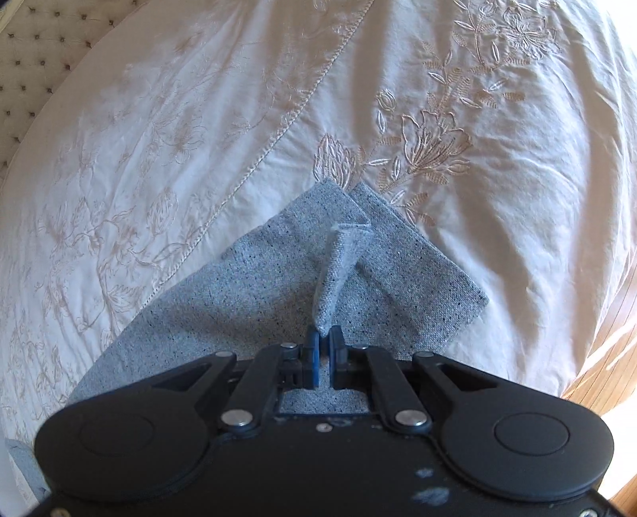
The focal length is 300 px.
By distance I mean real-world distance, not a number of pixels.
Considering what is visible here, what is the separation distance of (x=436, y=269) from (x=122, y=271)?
0.345m

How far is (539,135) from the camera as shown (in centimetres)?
16.5

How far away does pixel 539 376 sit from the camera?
18.3cm

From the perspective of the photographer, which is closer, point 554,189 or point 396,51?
point 554,189

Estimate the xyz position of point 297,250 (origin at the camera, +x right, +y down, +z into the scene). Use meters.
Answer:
(-0.022, -0.011, 0.228)

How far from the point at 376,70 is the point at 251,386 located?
27.0 cm

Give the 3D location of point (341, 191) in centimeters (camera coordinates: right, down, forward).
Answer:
(1.3, -5.9, 23.4)

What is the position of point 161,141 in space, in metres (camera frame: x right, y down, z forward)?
(-0.244, -0.184, 0.367)

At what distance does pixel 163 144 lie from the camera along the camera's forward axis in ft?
1.189

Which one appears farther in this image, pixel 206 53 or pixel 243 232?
pixel 206 53

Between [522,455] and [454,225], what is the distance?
190mm

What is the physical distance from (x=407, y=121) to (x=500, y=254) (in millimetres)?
131

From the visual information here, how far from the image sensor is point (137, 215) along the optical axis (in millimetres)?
329

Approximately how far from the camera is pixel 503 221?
0.184 metres

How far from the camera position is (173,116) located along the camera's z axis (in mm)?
379

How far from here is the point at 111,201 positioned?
366 millimetres

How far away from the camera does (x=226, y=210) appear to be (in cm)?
28.0

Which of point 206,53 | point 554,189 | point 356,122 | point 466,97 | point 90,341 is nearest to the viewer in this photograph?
point 554,189

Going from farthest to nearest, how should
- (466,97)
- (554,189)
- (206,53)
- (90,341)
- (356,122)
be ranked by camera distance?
(206,53) → (90,341) → (356,122) → (466,97) → (554,189)

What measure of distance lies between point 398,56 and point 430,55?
0.097ft

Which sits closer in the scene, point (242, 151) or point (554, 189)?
point (554, 189)

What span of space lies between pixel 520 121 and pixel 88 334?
1.719 ft

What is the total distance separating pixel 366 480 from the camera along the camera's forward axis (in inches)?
1.61
